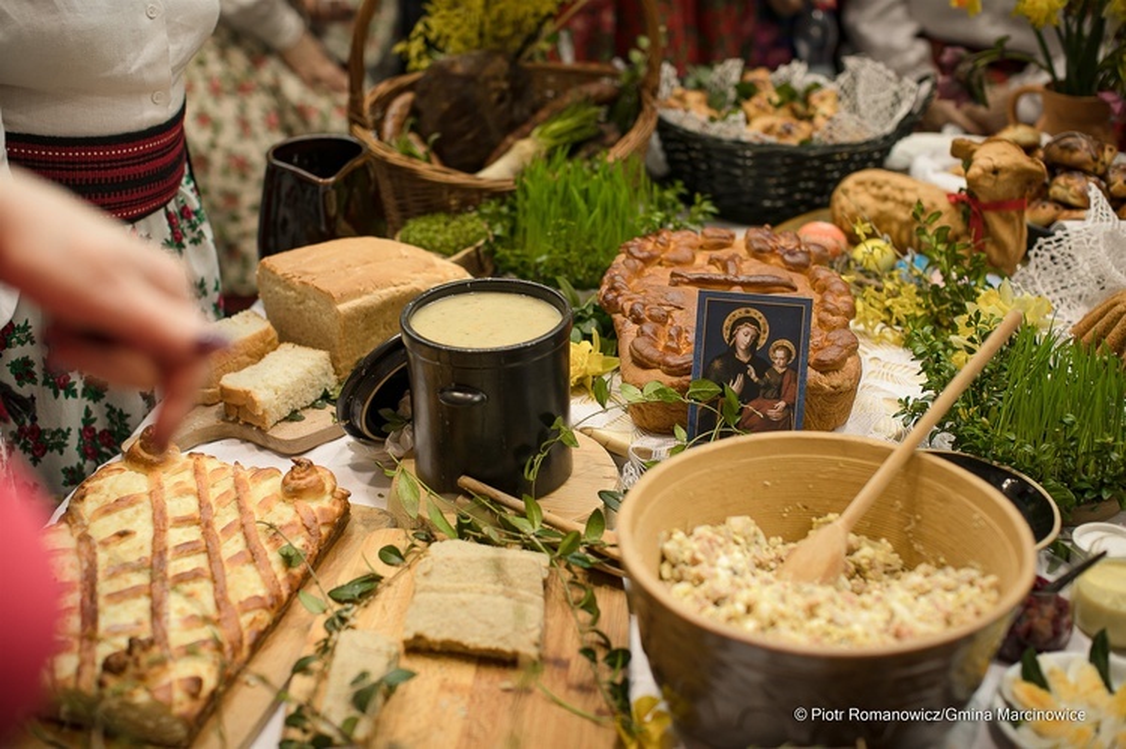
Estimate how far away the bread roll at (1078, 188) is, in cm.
210.4
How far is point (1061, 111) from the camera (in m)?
2.512
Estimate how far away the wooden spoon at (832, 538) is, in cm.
111.3
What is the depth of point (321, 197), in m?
2.027
